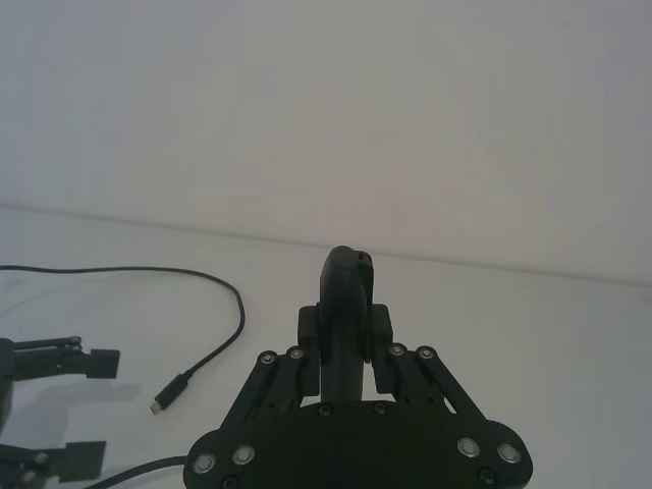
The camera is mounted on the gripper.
pixel x=635, y=192 z-depth	17.9 inches
pixel x=533, y=137 depth value	17.9 inches
pixel x=181, y=174 camera depth	23.1 inches
measured depth of pixel x=622, y=189	18.0 inches
viewer distance to pixel x=521, y=54	16.5 inches
